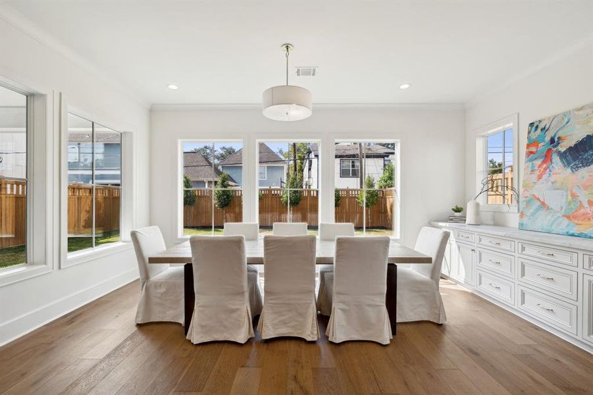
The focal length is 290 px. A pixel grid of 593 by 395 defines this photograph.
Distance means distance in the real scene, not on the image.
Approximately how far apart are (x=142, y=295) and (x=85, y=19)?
247 cm

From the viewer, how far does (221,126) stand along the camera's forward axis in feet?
15.6

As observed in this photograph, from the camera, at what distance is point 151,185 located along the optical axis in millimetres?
4738

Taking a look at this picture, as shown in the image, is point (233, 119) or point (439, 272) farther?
point (233, 119)

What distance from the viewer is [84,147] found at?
11.3 feet

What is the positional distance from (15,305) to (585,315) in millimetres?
4608

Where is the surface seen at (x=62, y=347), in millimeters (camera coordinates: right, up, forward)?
(-1850, -1186, 2303)

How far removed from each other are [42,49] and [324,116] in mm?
3468

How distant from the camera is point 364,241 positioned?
230 cm

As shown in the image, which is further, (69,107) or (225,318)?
(69,107)

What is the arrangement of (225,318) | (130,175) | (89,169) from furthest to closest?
1. (130,175)
2. (89,169)
3. (225,318)

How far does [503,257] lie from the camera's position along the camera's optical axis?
10.3 feet

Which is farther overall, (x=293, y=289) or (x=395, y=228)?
(x=395, y=228)

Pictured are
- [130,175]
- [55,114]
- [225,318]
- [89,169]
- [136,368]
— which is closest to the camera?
[136,368]

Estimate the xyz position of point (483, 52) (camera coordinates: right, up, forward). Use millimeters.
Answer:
(1917, 1489, 2982)

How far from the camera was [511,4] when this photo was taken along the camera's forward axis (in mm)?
2246

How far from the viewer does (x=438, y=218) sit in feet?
15.4

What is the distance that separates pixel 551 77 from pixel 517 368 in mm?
2950

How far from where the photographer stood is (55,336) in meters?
2.47

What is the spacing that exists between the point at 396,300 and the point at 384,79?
2659 millimetres

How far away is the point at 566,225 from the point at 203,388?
3.44m

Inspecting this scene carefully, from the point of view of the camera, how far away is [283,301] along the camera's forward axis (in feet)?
7.85

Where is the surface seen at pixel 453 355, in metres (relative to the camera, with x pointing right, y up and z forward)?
(1.19, -1.20, 2.21)
